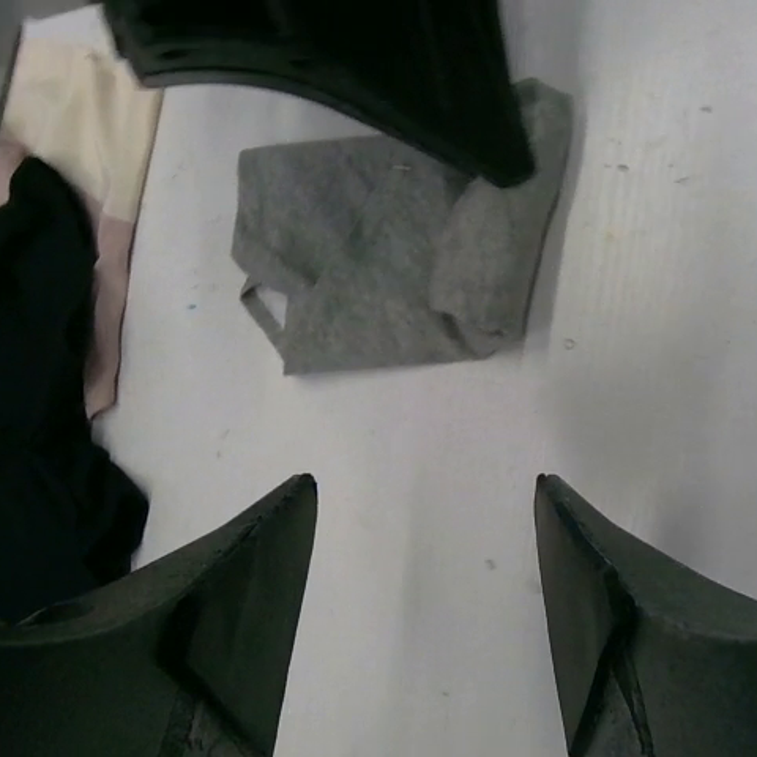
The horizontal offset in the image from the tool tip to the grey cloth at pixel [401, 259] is 0.6 in to the left.
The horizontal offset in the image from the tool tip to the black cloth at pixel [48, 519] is 9.0 in to the left.
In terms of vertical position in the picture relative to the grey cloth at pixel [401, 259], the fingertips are further down.
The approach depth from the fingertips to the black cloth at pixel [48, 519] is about 3.7 in.
